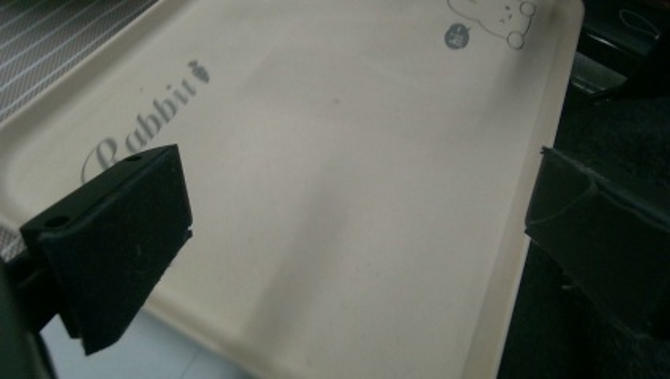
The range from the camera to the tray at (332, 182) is 195 millimeters.
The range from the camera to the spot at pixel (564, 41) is 276 millimeters.
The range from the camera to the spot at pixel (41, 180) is 172 millimeters.
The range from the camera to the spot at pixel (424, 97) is 233 millimeters.
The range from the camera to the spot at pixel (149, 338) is 152 millimeters.
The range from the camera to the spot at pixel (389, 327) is 165 millimeters.
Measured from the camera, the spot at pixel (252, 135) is 201 millimeters away.
